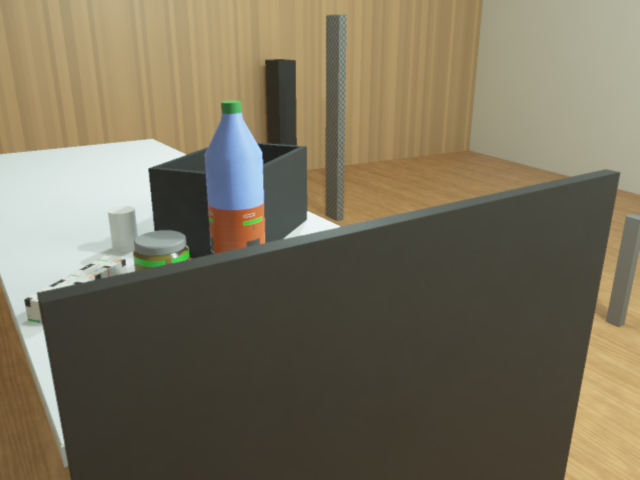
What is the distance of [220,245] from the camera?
2.987 feet

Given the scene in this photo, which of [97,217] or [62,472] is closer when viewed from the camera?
[97,217]

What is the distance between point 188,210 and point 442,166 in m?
3.97

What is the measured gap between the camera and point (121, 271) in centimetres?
100.7

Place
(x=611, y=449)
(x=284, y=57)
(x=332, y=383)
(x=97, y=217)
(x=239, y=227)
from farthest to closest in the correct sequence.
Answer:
1. (x=284, y=57)
2. (x=611, y=449)
3. (x=97, y=217)
4. (x=239, y=227)
5. (x=332, y=383)

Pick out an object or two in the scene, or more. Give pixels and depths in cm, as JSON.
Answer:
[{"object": "bottle", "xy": [234, 184], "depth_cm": 87.1}]

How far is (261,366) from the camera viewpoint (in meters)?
0.51

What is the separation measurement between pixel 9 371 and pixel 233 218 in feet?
4.80

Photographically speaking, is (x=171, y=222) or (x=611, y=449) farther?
(x=611, y=449)

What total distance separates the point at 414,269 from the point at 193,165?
0.74 meters

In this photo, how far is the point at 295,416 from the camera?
55.1 centimetres

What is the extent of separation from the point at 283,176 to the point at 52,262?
470 millimetres

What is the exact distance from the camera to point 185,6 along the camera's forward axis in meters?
3.87

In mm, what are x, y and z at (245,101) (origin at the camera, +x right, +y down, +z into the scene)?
(-547, -1018, 4268)

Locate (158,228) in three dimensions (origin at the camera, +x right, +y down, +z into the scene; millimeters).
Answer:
(-311, -22, 1117)

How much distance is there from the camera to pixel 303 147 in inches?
49.88

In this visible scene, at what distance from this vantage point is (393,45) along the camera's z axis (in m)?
4.71

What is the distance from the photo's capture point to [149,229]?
127.2 cm
